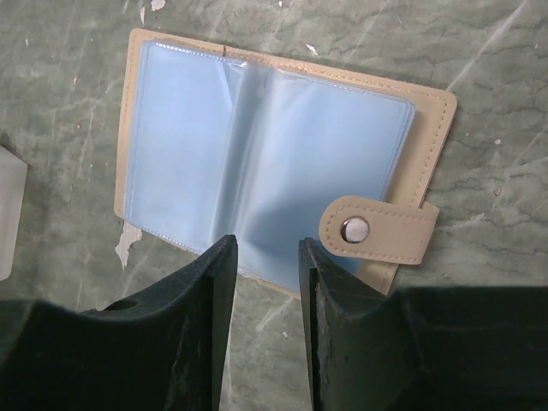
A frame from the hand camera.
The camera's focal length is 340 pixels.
Measured sideways from the fingers, the position of the card holder at (292, 145) is 8 millimetres to the right.
The z-distance from the camera to the card holder at (292, 145) is 149 millimetres.
